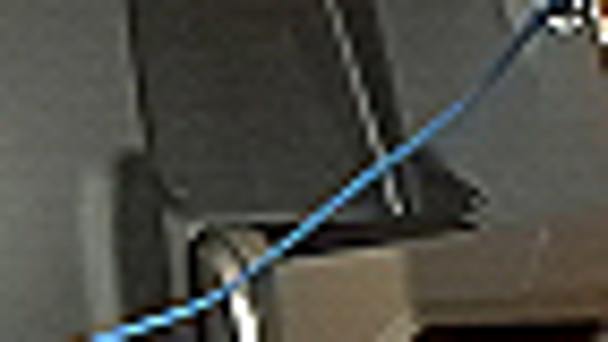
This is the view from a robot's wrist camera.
Prompt: How much distance lies between point column 329, row 303 and point column 98, row 243, point to point? Use millimetres.
Response: 152 mm

Prompt: Can you tell me whether point column 158, row 149 or point column 278, row 294 is closer to the camera?
Response: Point column 278, row 294

Prompt: Which has the lower depth value, point column 346, row 303 or point column 449, row 158?
Response: Point column 346, row 303

Prompt: So how far away from us is point column 98, row 243 in this picture? Use millimetres.
Response: 411 mm

Prompt: Please tell me the depth of point column 329, row 303 as seen from the camera. Use millimetres.
Response: 321 mm

